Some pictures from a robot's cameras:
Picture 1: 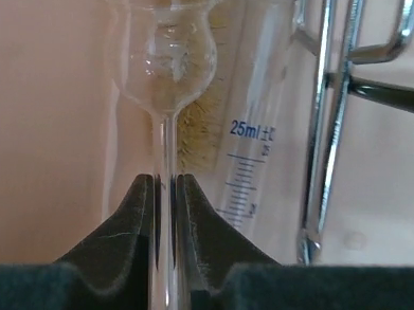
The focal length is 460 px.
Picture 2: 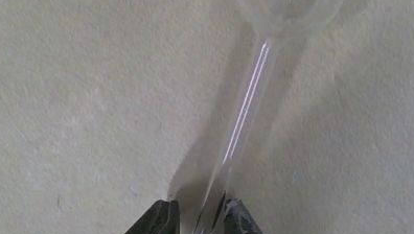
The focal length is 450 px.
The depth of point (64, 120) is 0.16 m.
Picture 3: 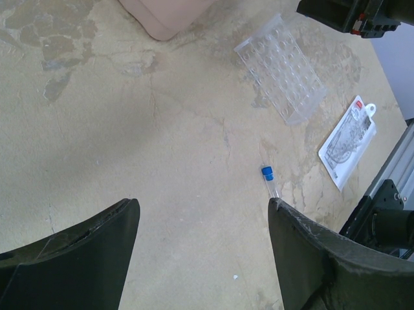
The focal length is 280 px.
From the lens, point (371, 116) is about 0.52 m away.
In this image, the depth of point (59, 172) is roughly 0.25 m.
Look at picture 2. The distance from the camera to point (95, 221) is 0.16 m.
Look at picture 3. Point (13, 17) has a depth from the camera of 0.24 m.
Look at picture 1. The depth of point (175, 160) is 0.17 m.
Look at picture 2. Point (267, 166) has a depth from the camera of 0.15 m.
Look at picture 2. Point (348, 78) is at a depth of 0.14 m.
